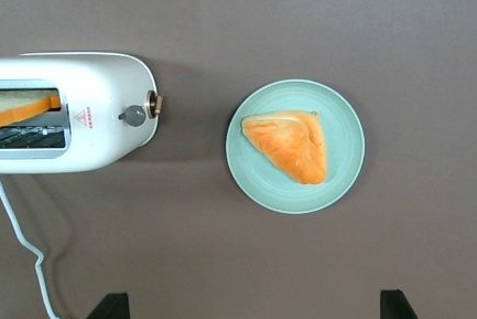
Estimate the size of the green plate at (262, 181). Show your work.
Actual size ≈ 19.8 cm
Edge pixels: (226, 146), (364, 146)
Size in pixels = 364 − 226 = 138 px
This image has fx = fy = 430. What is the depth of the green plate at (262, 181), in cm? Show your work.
Depth = focal length × actual size ÷ size in pixels = 430 × 19.8 ÷ 138 = 61.7 cm
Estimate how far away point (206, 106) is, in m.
0.621
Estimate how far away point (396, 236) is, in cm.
66.3
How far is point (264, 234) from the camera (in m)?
0.665
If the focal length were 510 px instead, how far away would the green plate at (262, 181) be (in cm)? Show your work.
Depth = focal length × actual size ÷ size in pixels = 510 × 19.8 ÷ 138 = 73.2 cm
